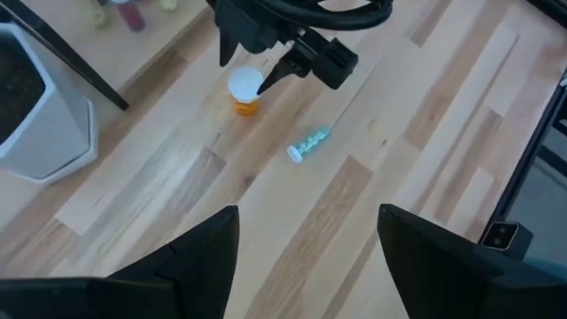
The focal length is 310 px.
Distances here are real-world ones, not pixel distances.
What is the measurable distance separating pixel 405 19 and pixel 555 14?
0.937 feet

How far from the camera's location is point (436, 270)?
0.071 metres

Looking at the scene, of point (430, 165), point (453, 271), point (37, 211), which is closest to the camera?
point (453, 271)

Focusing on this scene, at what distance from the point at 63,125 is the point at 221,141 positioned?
0.597 ft

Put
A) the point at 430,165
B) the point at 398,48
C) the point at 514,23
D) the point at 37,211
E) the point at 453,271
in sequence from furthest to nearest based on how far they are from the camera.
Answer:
the point at 514,23 > the point at 398,48 > the point at 430,165 > the point at 37,211 > the point at 453,271

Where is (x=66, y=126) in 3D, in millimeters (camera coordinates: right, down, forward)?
(-228, -35, 315)

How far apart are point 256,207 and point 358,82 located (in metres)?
0.248

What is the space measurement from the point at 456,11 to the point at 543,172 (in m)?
1.304

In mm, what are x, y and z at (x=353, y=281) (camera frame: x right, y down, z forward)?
(95, 165, 410)

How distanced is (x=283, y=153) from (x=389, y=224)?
342 mm

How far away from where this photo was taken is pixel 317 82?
0.466 meters

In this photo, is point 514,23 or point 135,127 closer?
point 135,127

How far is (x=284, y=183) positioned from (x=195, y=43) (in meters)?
0.245

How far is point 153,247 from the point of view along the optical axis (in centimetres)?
38.4

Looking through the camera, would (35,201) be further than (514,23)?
No

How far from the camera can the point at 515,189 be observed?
1.556 feet

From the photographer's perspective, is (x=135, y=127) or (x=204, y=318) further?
(x=135, y=127)

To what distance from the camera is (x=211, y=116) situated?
1.415 feet

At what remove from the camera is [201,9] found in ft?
1.358

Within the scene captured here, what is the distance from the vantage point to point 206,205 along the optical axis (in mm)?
404

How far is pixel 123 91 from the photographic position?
1.265 ft

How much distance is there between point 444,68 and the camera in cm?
50.2

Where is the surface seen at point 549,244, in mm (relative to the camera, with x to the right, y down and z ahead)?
(1176, 376, 1332)
